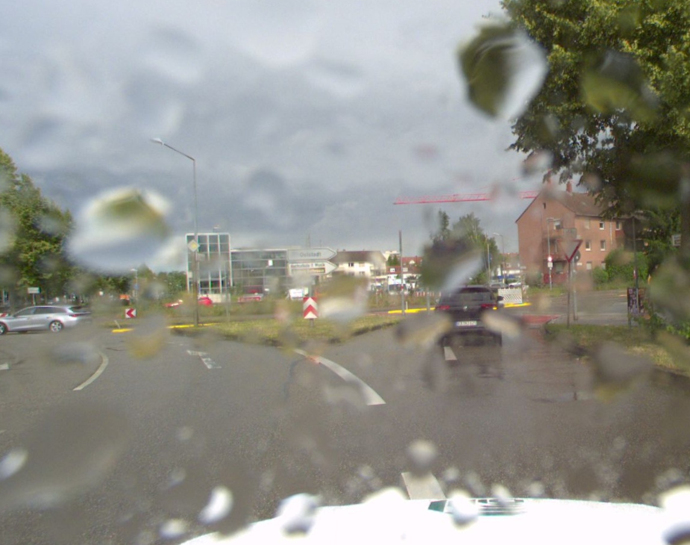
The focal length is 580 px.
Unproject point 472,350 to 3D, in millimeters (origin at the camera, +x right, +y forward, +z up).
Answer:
(3176, 13871, -1877)

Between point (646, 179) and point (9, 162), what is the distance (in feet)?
189

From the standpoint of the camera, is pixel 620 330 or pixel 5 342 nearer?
pixel 620 330

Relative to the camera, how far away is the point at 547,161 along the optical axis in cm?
1341

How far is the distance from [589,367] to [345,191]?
13243mm

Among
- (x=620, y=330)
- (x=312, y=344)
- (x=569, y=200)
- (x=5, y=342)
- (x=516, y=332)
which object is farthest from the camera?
(x=569, y=200)

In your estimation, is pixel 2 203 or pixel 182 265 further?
pixel 2 203

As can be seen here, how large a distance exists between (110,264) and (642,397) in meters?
87.6

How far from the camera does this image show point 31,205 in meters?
56.9

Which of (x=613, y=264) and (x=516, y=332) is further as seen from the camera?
(x=613, y=264)

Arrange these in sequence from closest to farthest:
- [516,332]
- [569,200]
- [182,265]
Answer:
1. [516,332]
2. [182,265]
3. [569,200]

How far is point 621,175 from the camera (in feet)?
46.9

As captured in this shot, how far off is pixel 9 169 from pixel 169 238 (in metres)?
38.4

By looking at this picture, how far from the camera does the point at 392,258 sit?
21.4 metres

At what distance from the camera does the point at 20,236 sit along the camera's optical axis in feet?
183

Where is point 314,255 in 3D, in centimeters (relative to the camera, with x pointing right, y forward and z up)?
(-82, 2162, 61)

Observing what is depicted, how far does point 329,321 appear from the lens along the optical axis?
87.7 feet

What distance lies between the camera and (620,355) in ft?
33.0

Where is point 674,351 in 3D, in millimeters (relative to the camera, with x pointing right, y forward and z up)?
(6274, 10068, -1498)

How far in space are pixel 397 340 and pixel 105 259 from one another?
68.8m

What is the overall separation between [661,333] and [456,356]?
4834mm

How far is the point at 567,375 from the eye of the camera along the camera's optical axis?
886 cm

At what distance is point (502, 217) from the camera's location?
17340mm
